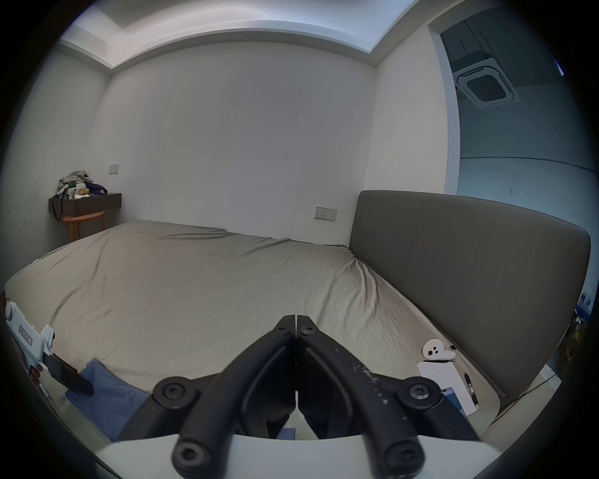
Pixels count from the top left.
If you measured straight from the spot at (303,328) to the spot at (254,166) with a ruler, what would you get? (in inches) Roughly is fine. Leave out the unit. 54
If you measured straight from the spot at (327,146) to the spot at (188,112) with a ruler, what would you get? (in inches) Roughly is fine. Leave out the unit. 49
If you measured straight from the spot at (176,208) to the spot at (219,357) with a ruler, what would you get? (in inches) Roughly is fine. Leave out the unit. 55
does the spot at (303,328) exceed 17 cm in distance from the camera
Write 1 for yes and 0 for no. 0
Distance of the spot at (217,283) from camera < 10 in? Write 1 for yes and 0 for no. 0
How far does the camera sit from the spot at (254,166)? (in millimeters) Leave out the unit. 1267
